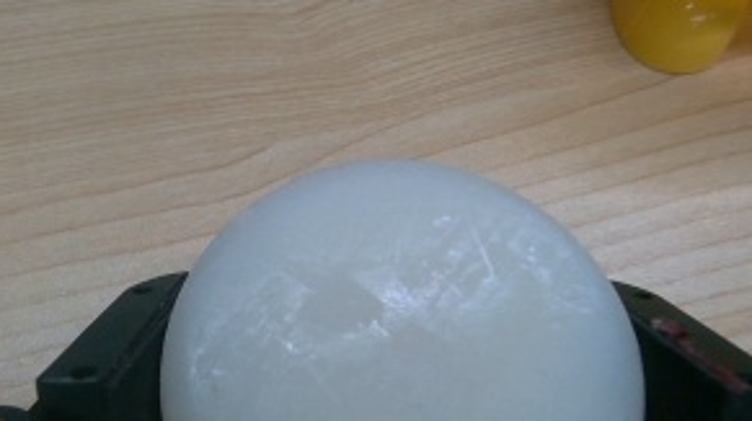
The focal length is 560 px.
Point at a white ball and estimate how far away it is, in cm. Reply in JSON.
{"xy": [401, 388], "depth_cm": 6.6}
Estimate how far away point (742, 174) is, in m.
0.14
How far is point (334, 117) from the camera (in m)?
0.14
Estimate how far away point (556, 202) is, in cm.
13.2
